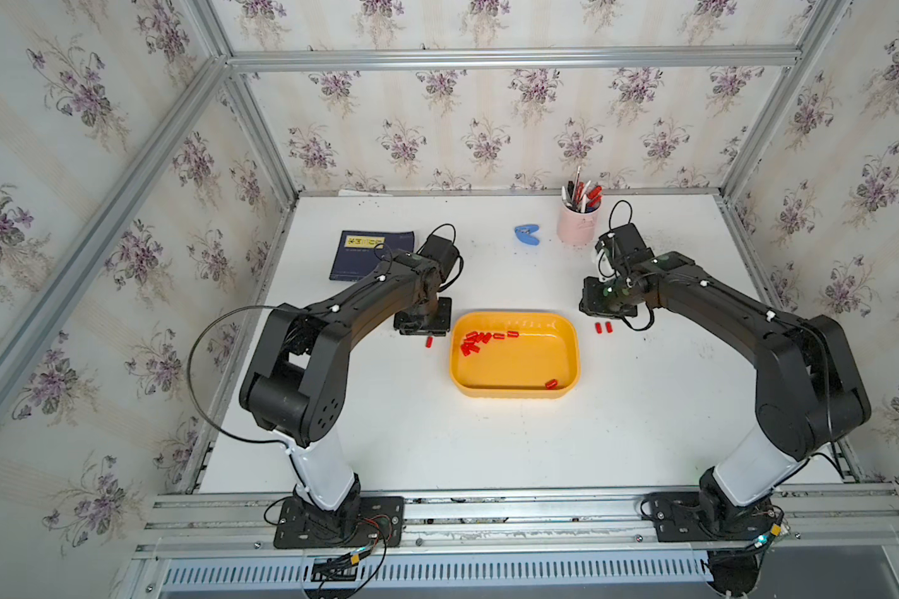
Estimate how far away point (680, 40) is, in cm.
97.1
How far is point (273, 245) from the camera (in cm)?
117.2
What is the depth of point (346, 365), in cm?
50.0
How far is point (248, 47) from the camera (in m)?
0.95
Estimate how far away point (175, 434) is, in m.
0.82
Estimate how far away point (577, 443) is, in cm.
83.5
